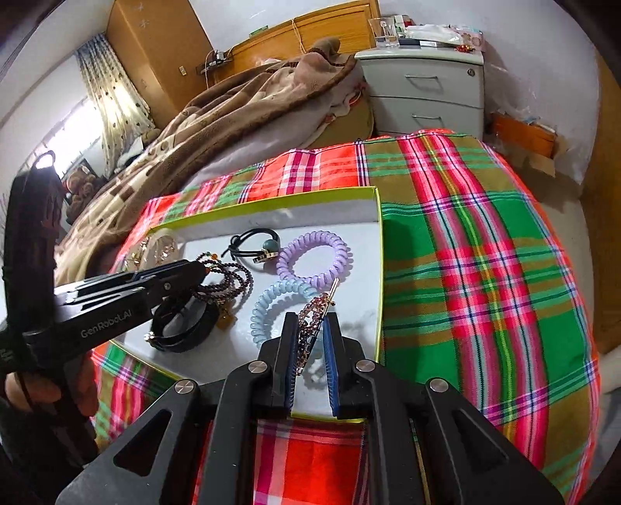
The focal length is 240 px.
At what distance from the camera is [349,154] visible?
0.816 feet

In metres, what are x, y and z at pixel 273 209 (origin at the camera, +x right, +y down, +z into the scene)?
(-0.031, -0.044, 0.203)

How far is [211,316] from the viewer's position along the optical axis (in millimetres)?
169

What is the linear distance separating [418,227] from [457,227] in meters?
0.032

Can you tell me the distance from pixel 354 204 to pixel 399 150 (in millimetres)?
125

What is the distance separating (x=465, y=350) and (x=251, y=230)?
0.663 ft

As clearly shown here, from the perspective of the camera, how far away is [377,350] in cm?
9.8

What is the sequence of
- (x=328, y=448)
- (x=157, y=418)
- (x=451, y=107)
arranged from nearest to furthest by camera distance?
(x=157, y=418) < (x=328, y=448) < (x=451, y=107)

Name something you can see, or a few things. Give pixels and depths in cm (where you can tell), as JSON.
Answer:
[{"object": "plaid-covered table", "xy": [485, 272], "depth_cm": 13.0}, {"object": "dark red bead bracelet", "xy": [229, 282]}, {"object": "pink rhinestone hair clip", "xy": [313, 321], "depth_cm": 12.2}]

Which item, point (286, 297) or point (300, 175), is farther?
point (300, 175)

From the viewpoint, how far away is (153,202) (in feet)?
1.193

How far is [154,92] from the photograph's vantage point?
1314 mm

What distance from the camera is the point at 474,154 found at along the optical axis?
20.1 centimetres

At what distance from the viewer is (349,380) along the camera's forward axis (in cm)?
7.5

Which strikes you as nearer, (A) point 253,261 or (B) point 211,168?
(A) point 253,261

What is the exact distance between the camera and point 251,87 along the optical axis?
2.704ft

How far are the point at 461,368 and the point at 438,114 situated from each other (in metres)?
0.753

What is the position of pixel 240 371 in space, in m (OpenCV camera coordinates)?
(-0.024, 0.039, 0.075)
